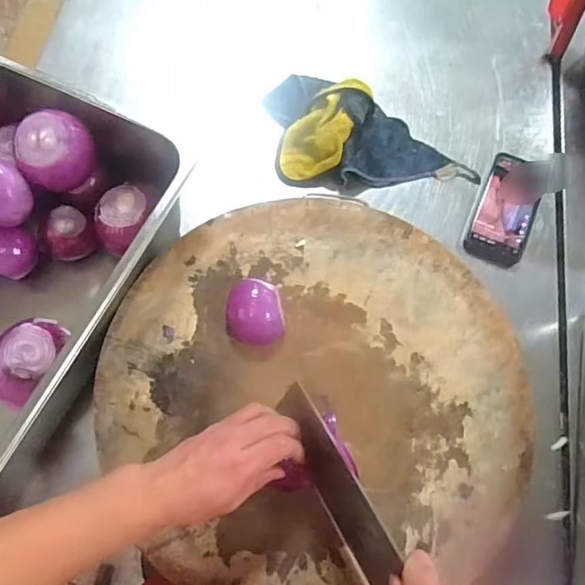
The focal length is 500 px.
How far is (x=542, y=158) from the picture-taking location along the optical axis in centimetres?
78.7

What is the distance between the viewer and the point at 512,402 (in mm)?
558

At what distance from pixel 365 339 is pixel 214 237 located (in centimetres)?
21.6

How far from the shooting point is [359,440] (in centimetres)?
53.3

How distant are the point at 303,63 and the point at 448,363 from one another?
1.762 feet

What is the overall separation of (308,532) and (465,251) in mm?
428

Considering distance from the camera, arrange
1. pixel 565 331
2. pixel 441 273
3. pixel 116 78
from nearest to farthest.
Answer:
1. pixel 441 273
2. pixel 565 331
3. pixel 116 78

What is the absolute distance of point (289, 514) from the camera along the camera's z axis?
0.496m

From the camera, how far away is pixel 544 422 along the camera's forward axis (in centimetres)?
63.8

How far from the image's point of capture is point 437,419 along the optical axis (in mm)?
545

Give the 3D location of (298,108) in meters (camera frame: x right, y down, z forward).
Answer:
(0.007, -0.281, 0.789)

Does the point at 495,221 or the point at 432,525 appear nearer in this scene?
the point at 432,525

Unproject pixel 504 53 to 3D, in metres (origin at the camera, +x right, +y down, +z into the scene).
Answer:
(0.343, -0.388, 0.869)

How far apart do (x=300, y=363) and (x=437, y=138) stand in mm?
433

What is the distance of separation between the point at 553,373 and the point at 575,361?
0.096ft

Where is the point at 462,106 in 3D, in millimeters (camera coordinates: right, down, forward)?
(259, -284, 811)

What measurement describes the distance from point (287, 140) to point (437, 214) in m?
0.239

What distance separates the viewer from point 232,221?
617mm

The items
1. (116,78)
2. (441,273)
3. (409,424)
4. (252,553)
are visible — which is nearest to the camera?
(252,553)

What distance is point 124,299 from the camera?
1.859 feet

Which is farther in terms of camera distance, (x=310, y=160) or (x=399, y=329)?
(x=310, y=160)

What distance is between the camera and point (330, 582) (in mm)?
477
